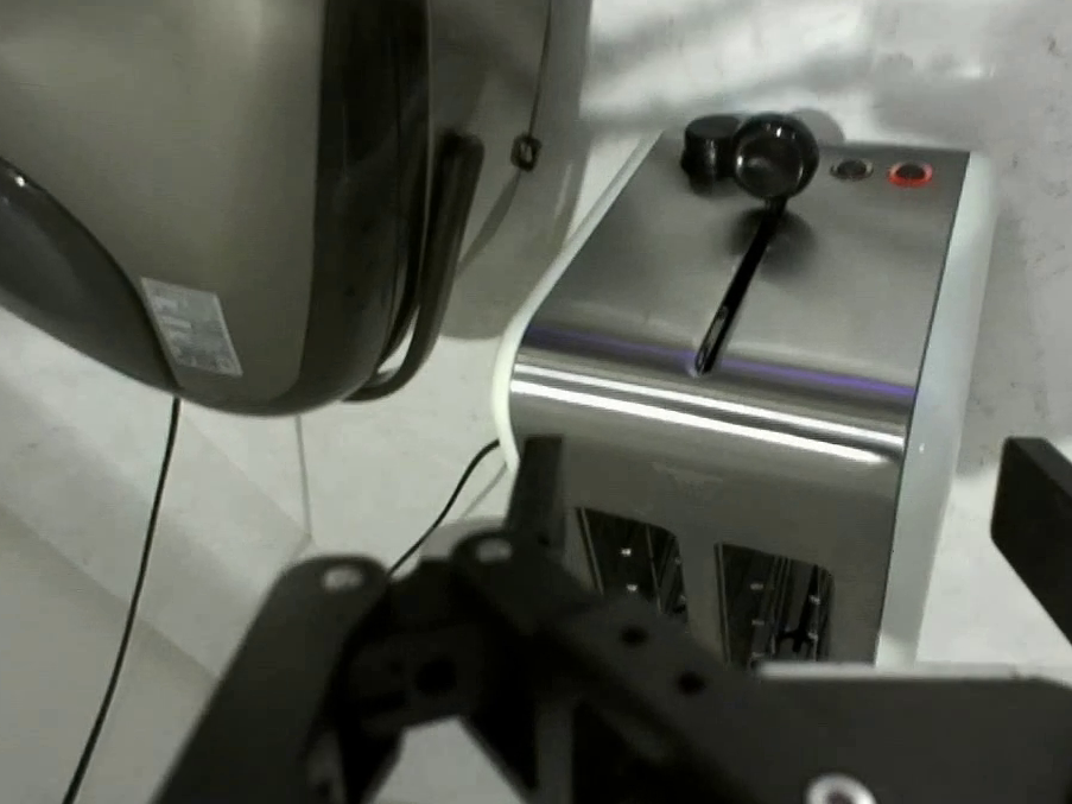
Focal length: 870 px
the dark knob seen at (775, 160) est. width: 3.0 cm
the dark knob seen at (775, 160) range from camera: 31.2 cm
